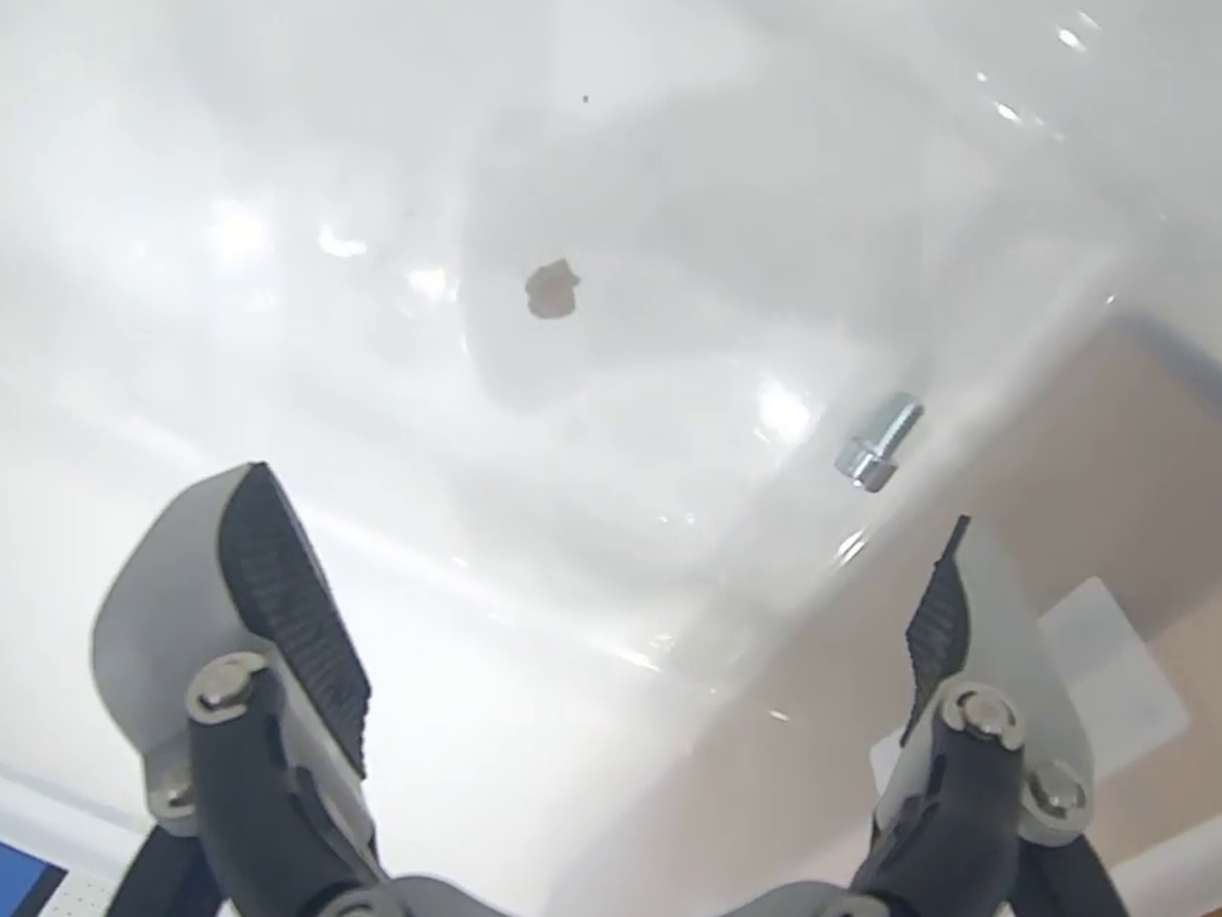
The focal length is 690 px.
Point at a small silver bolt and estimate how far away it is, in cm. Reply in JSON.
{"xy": [879, 444], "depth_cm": 15.7}
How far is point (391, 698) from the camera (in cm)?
24.4
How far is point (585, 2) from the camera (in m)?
0.117
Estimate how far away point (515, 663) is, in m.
0.219
